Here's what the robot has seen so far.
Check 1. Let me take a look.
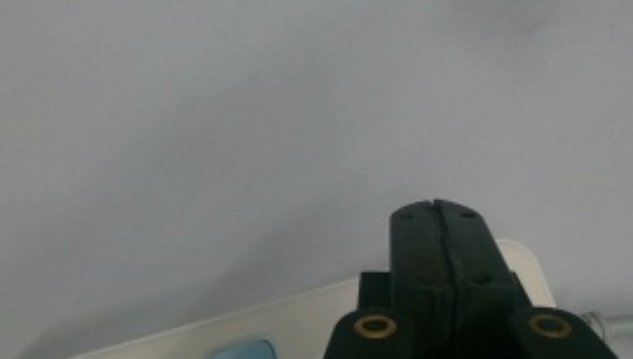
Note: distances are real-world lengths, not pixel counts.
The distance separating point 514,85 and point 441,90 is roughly 3 centimeters.
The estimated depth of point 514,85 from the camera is 20 centimeters.
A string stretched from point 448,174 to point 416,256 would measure 11 centimeters.
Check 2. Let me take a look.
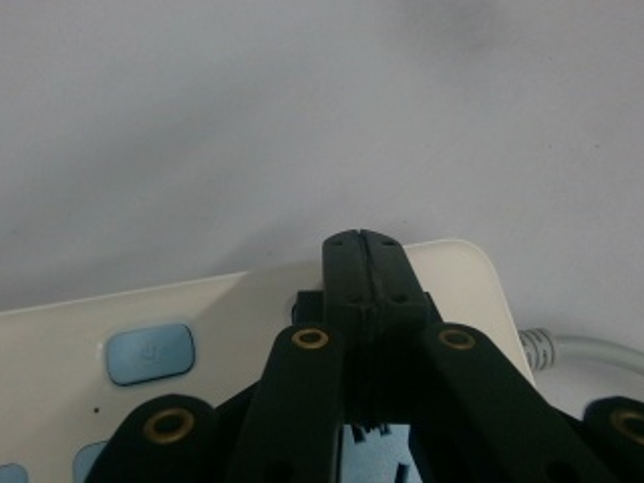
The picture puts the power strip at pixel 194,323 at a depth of 10 centimeters.
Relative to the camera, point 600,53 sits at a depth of 20 centimeters.
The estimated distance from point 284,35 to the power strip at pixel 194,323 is 12 centimeters.
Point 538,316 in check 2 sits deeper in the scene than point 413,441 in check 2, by 7 centimeters.
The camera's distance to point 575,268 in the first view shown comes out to 17 centimeters.
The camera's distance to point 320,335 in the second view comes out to 7 centimeters.
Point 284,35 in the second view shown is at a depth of 17 centimeters.
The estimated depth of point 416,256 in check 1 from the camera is 9 centimeters.
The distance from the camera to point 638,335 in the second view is 16 centimeters.
